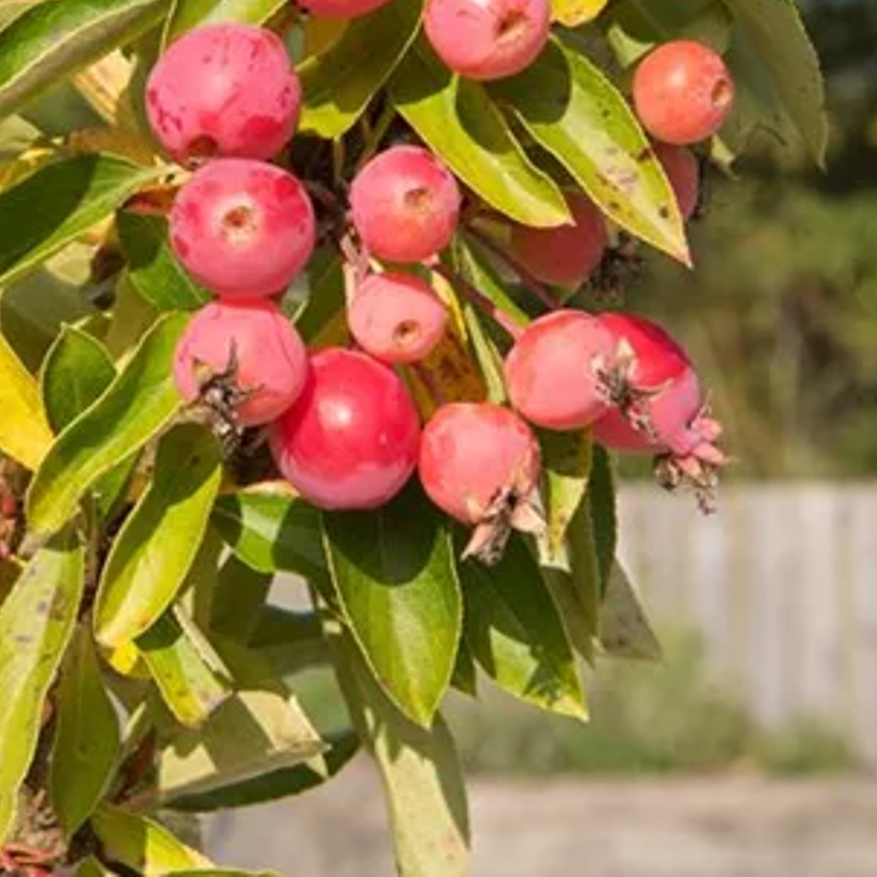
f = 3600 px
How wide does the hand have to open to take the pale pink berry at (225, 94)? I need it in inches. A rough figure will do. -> about 1 in
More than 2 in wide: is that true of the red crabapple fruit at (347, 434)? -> no
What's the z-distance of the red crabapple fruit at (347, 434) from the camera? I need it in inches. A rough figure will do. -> about 22 in
